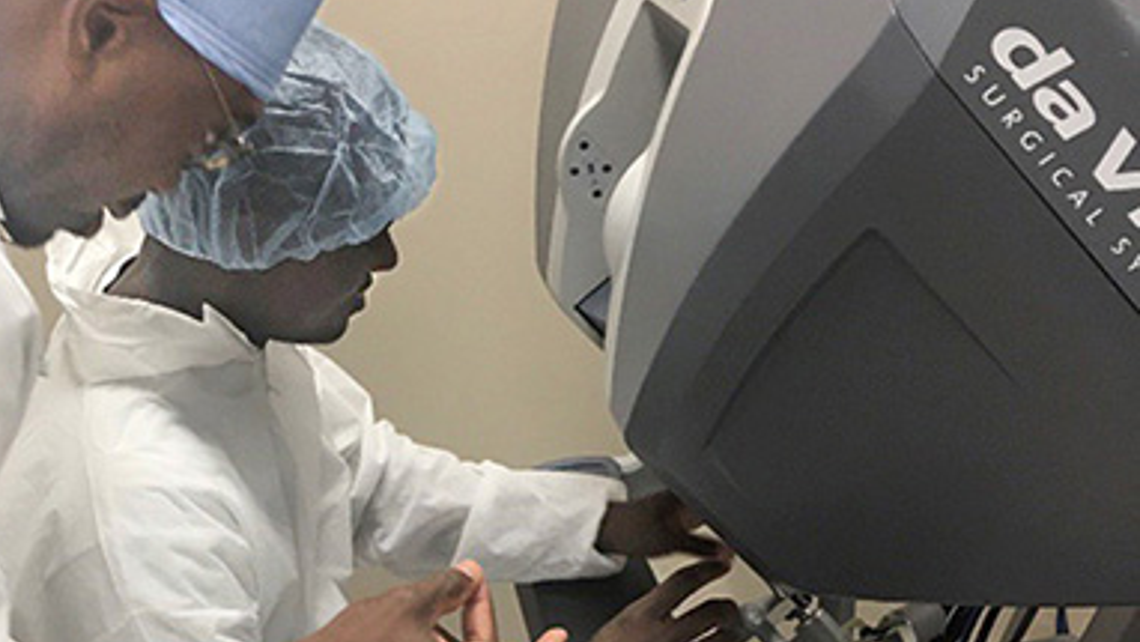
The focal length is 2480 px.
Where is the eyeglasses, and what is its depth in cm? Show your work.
Location: (225, 138)
Edges: (204, 58), (222, 168)
Size in pixels = sqrt((222 - 204)^2 + (168 - 58)^2) = 111 px
Real size: about 7.6 cm
Depth = focal length * real size / size in pixels = 2480 * 7.6 / 111 = 169.8 cm
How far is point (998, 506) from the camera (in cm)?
161.2
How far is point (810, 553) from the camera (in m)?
1.677
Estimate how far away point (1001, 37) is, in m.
1.474
